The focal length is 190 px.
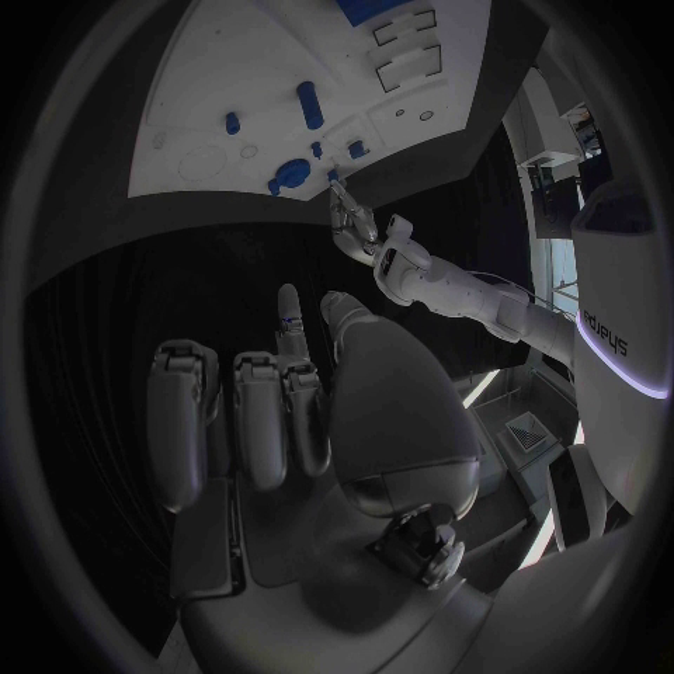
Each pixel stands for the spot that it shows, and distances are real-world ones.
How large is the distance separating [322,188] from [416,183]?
1.155 ft

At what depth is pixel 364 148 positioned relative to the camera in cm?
26.5

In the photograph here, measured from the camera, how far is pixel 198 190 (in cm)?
20.9

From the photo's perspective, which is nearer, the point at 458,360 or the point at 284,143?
the point at 284,143

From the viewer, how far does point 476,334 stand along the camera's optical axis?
3.682 feet

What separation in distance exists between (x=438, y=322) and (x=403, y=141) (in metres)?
1.042

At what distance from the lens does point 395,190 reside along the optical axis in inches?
21.74

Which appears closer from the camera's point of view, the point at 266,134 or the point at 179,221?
the point at 266,134

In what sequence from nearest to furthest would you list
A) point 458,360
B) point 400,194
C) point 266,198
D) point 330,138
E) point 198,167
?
point 198,167 < point 330,138 < point 266,198 < point 400,194 < point 458,360

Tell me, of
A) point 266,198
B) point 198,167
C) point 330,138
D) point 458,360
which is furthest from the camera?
point 458,360

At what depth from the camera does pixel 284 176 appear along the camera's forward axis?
264 mm

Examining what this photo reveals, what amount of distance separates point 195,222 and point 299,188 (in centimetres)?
22.5

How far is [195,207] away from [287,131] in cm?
19.0

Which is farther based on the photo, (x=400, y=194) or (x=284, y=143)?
(x=400, y=194)

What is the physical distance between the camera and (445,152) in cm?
32.4

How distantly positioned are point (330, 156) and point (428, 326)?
107.8 cm

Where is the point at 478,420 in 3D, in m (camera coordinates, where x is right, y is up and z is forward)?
(2.135, -0.989, 2.175)

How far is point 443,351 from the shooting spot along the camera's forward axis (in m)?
1.182

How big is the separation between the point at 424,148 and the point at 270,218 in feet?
1.326

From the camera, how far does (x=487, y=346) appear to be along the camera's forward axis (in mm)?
1141

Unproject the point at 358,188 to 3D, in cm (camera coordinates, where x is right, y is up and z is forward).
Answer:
(7.6, 33.7, 47.4)

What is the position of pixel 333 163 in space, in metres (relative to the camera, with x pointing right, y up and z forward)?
(0.003, 0.261, 0.301)

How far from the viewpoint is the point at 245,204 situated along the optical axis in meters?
0.328
